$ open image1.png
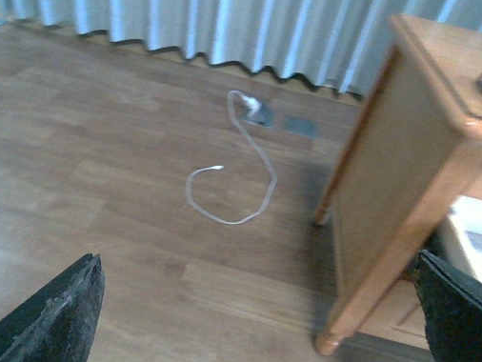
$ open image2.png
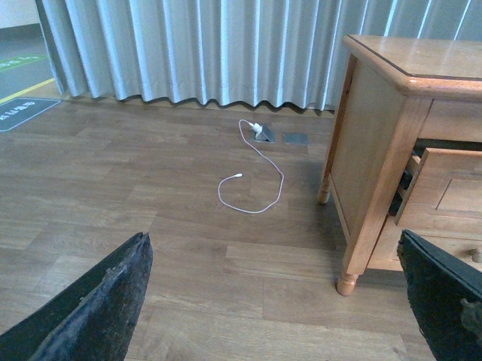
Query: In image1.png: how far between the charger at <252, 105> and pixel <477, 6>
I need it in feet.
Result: 2.9
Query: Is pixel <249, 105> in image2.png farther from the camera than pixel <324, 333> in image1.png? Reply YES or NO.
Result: YES
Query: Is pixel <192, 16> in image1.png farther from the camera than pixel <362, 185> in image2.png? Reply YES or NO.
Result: YES
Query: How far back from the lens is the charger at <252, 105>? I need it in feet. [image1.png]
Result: 4.7
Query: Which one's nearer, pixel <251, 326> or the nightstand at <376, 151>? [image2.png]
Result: nightstand at <376, 151>
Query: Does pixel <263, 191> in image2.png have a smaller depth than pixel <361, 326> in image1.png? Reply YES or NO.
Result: NO
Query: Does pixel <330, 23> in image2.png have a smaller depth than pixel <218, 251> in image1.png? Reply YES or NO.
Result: NO
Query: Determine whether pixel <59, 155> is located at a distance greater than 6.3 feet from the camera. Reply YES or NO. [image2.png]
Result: NO
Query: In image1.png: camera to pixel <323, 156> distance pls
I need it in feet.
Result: 4.2
